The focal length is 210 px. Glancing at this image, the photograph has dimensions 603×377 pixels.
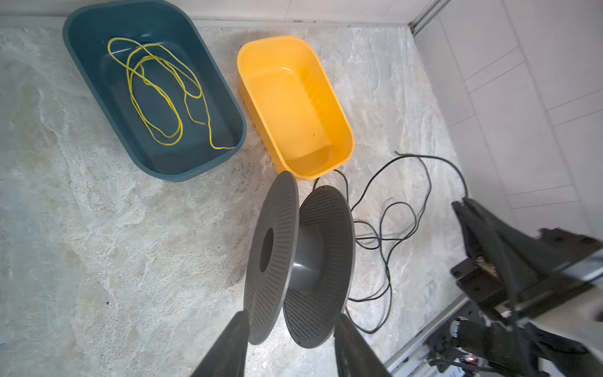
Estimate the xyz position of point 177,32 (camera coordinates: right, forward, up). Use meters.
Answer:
(-0.186, 0.346, 0.259)

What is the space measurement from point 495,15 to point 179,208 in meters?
0.849

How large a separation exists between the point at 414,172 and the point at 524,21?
0.400 m

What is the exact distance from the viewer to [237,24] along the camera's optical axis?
437 millimetres

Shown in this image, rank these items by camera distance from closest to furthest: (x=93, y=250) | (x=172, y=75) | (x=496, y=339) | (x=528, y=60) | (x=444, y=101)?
(x=93, y=250)
(x=172, y=75)
(x=496, y=339)
(x=528, y=60)
(x=444, y=101)

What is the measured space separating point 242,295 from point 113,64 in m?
0.399

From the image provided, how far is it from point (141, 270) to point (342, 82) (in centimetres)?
53.8

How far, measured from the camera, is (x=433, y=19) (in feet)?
2.094

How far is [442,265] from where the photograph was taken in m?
0.533

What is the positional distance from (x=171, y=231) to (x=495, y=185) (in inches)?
33.61

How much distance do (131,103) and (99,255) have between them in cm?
21.8

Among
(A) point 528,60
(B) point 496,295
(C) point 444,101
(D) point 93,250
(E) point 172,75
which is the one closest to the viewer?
(B) point 496,295

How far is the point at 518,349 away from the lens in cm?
37.7

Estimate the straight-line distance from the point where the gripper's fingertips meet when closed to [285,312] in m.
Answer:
0.212

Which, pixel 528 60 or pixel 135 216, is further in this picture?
pixel 528 60

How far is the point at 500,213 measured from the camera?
2.082 feet

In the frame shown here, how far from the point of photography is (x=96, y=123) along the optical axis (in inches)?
12.47

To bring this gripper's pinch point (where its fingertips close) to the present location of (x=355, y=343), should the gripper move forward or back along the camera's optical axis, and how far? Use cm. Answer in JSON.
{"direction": "back", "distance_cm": 2.5}

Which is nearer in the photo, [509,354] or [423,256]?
[509,354]

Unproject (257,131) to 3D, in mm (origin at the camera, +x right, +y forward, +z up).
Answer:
(-65, 407, 125)

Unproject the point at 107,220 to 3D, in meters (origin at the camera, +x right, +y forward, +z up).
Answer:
(-0.264, 0.303, -0.025)

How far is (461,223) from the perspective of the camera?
8.32 inches

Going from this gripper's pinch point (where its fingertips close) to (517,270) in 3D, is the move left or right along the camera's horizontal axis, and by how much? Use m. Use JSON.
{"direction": "right", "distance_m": 0.198}

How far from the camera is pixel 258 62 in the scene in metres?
0.399

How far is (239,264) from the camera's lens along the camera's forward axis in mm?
358

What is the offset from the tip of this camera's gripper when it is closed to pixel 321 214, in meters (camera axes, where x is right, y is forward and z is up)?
(0.040, 0.180, 0.034)

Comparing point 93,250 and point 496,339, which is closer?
point 93,250
